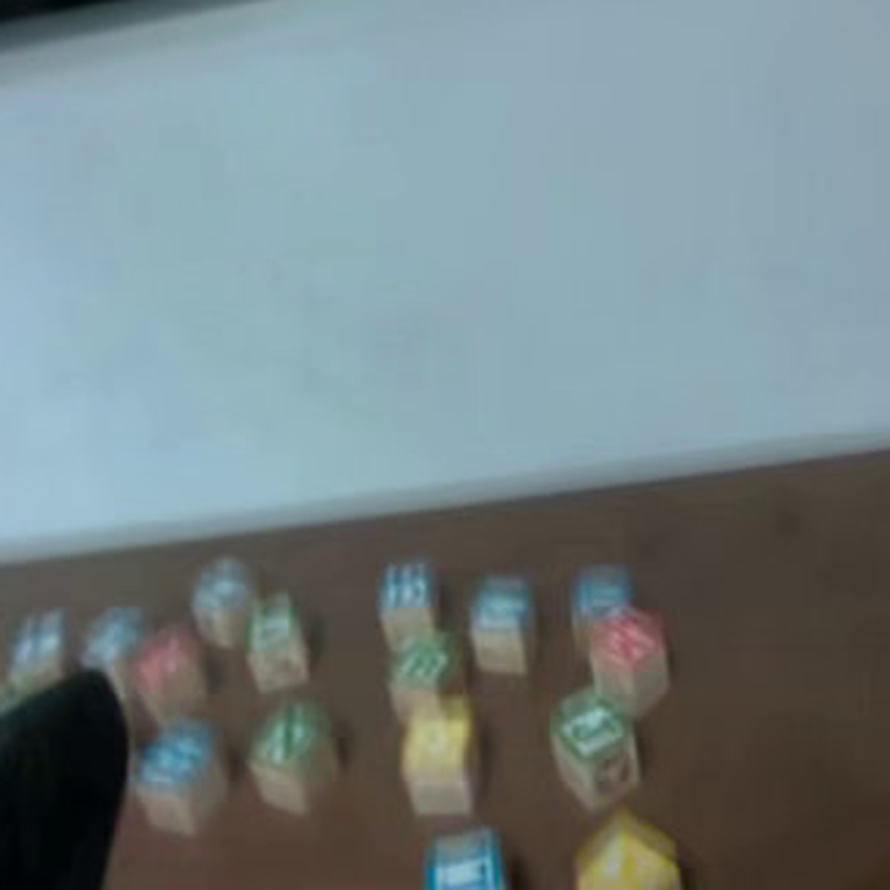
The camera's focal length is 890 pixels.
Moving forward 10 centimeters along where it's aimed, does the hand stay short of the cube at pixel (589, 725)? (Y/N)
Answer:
Y.
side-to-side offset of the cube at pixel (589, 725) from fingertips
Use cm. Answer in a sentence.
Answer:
The side offset from the fingertips to the cube at pixel (589, 725) works out to 2.1 centimeters to the right.
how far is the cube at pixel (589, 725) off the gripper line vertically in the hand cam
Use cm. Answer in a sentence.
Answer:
In the eye-in-hand camera, the up/down gap between the gripper's aim and the cube at pixel (589, 725) is 24.1 centimeters down.
